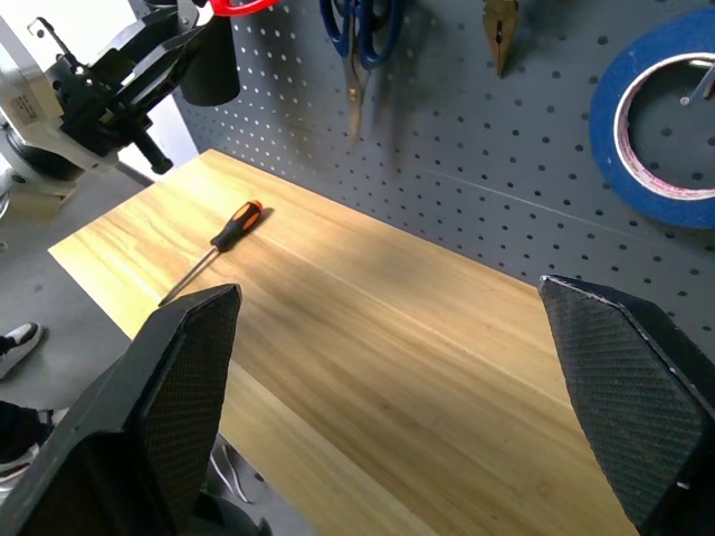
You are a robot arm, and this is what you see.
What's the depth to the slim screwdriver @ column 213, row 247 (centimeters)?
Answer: roughly 56.5 centimeters
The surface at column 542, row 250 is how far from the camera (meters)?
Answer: roughly 0.438 meters
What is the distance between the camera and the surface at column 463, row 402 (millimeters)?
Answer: roughly 375 millimeters
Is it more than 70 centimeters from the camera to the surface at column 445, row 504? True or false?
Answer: false
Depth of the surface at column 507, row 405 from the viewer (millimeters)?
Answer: roughly 366 millimeters
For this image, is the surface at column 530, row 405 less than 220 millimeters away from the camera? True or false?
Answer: false
